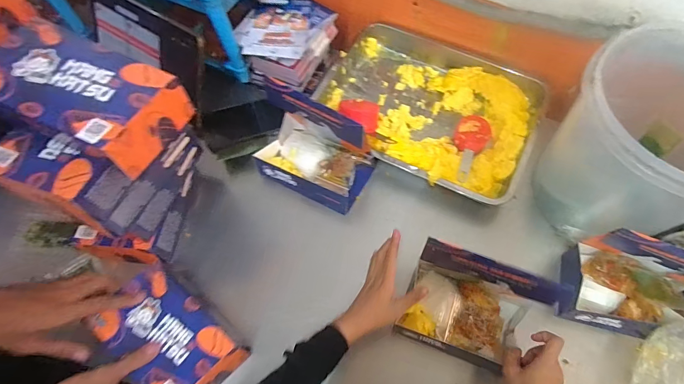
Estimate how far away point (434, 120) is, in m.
0.65
